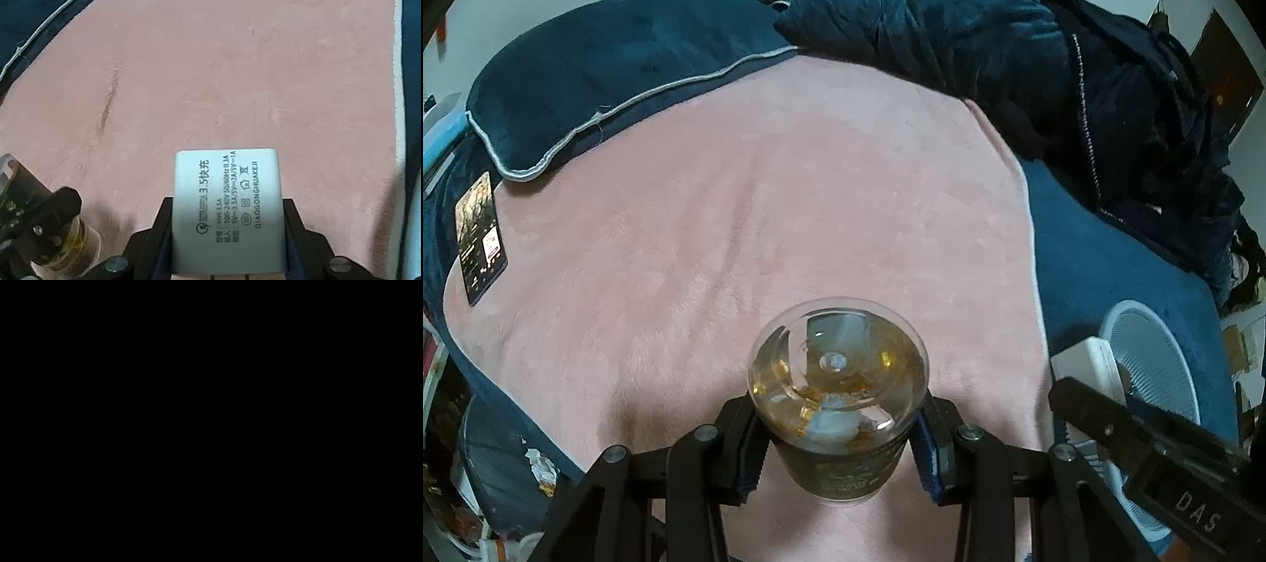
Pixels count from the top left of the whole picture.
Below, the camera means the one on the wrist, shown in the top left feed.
[request] Measure the width of the white USB charger plug at (227, 211) from the image.
(A) 0.094 metres
(B) 0.040 metres
(C) 0.026 metres
(D) 0.061 metres
[reply] (B)
[request] Tell me the distance from the viewpoint to the white USB charger plug at (227, 211).
(A) 0.104 metres
(B) 0.204 metres
[reply] (A)
